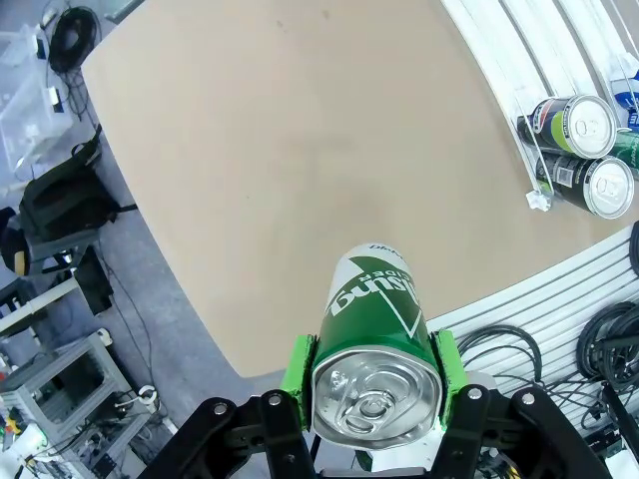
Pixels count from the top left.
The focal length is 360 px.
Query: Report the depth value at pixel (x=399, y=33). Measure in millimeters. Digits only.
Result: 365
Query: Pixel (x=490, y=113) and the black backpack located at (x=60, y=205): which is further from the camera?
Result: black backpack located at (x=60, y=205)
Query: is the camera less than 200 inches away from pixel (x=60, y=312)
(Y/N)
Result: Y
